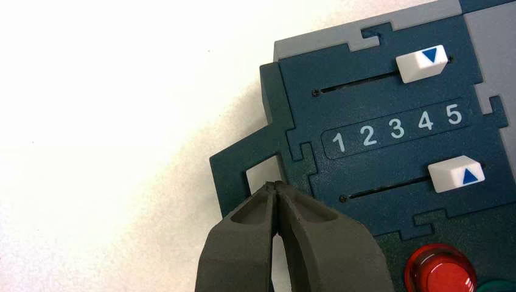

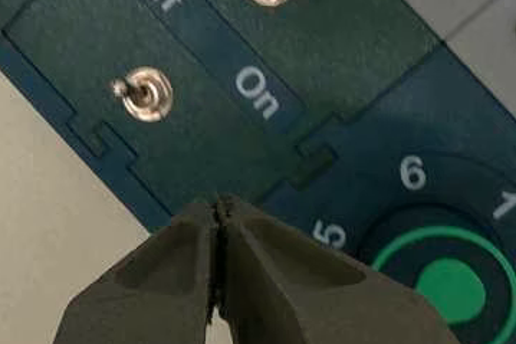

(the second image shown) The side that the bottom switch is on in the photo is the left.
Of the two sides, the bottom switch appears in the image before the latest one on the right.
